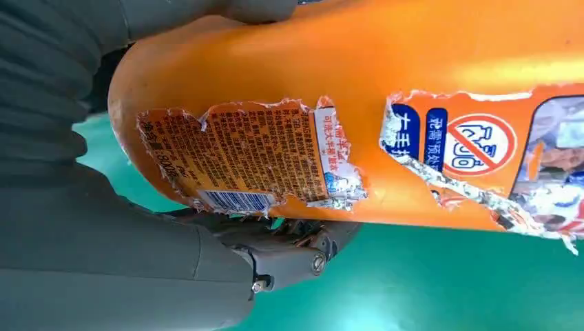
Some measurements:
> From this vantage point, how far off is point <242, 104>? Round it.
around 10 cm
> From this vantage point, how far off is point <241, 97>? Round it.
around 10 cm
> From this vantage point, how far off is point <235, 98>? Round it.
around 10 cm
